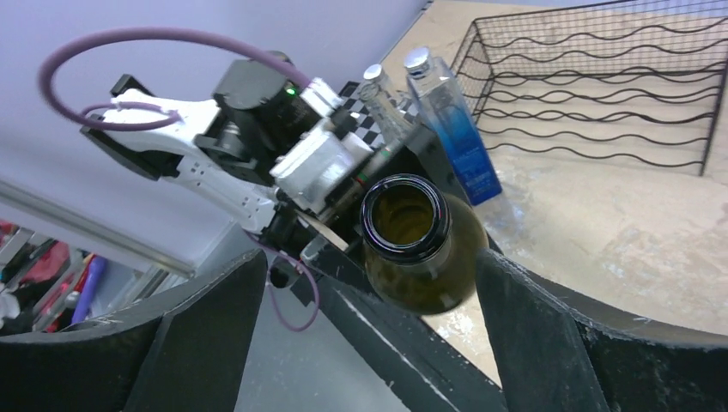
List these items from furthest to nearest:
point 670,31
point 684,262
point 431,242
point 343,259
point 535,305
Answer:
point 670,31, point 684,262, point 343,259, point 431,242, point 535,305

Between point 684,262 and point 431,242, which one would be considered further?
point 684,262

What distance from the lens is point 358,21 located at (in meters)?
0.979

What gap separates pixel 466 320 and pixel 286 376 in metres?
0.349

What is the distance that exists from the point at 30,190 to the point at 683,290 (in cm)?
108.6

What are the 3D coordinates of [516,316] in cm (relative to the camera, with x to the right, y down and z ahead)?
(4.4, 3.2, 11.3)

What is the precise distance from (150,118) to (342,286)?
17.27 inches

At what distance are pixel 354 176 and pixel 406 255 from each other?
10.5 centimetres

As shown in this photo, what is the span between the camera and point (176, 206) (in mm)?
890

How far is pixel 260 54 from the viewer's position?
10.62 inches

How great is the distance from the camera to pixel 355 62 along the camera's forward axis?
1.027 metres

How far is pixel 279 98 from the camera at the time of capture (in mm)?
254

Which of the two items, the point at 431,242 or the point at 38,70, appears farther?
the point at 38,70

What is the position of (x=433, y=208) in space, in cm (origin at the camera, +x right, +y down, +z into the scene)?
(2.6, -0.1, 15.2)

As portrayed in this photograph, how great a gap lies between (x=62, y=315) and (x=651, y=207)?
5.621ft

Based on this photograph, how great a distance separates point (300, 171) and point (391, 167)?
0.262 feet

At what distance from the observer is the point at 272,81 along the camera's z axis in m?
0.258

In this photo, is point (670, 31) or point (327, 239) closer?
point (327, 239)

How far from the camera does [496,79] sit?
782mm

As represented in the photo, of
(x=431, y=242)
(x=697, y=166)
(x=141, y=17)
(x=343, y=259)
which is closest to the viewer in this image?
(x=431, y=242)

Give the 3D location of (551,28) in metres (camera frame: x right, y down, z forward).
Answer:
(0.380, -0.384, 0.777)

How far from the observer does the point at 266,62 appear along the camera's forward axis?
0.875 ft

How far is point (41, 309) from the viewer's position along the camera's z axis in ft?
4.367
